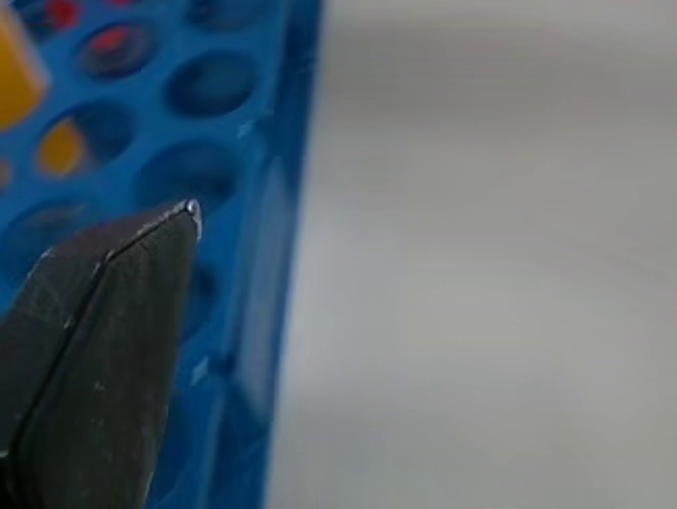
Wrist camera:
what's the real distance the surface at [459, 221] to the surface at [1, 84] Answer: 132 mm
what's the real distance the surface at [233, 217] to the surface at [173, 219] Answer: 106 mm
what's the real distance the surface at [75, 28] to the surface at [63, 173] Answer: 49 mm
